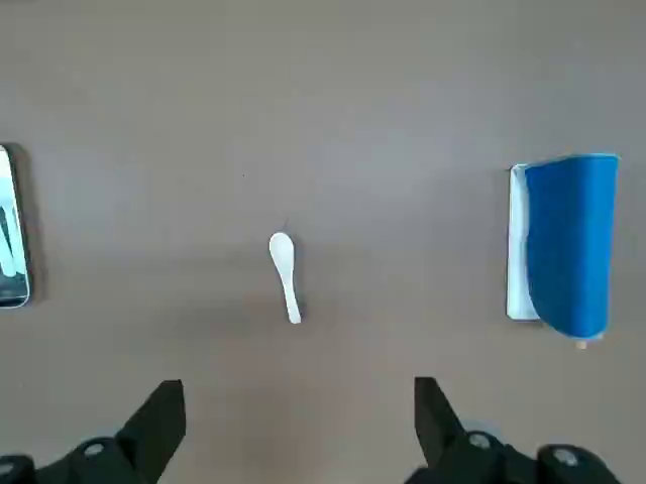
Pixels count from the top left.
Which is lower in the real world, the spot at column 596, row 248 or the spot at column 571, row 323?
spot at column 571, row 323
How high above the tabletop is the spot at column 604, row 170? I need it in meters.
0.140
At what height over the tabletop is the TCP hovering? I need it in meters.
0.459
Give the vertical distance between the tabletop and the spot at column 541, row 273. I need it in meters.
0.046
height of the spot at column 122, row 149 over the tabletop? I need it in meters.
0.000
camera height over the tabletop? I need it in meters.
0.608
